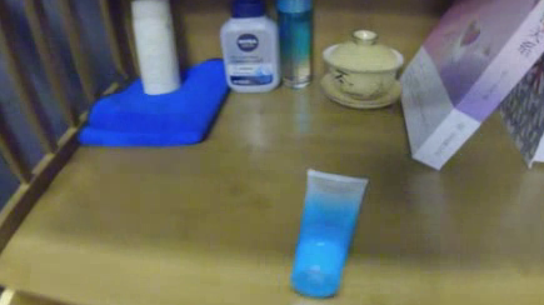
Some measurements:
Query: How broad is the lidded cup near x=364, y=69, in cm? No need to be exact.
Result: Around 8 centimeters, I'd say.
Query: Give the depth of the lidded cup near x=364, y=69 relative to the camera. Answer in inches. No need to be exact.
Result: That's 14 inches.
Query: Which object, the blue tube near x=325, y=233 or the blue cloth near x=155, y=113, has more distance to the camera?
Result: Farther: the blue cloth
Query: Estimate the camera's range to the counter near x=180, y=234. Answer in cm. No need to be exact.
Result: It's roughly 29 centimeters from the lens.
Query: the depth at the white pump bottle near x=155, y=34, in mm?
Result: It's roughly 395 millimeters from the lens.
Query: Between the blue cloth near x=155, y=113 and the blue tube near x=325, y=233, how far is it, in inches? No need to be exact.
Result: It's about 9 inches.
